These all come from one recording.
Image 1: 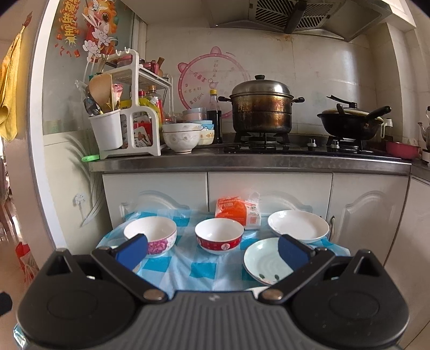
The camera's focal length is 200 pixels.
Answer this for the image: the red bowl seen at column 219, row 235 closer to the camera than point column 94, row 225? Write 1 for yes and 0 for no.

1

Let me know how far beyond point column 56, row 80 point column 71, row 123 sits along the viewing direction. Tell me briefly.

Around 12.5 cm deeper.

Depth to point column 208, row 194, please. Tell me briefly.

61.9 cm.

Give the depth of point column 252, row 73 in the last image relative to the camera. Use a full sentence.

The camera is 93.1 cm from point column 252, row 73 in the last image.

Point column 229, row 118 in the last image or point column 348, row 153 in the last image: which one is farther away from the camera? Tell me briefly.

That's point column 229, row 118 in the last image.

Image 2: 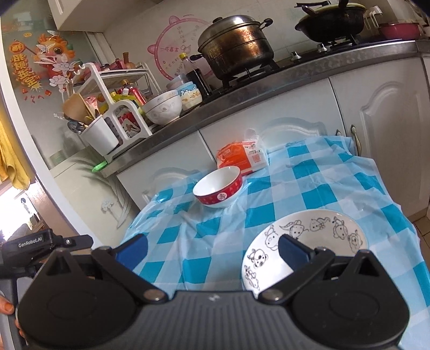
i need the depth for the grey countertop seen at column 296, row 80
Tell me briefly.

Looks like 40.8 cm.

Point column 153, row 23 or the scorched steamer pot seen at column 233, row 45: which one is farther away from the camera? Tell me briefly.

Point column 153, row 23 lies farther out.

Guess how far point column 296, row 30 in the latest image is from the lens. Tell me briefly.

Around 54.4 cm.

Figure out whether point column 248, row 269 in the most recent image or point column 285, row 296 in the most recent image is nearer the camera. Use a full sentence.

Point column 285, row 296 in the most recent image is nearer the lens.

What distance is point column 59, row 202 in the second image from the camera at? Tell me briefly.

About 51.8 cm from the camera.

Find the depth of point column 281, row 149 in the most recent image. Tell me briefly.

I'd say 51.3 cm.

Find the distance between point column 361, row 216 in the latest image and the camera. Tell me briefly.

Maybe 22.4 cm.

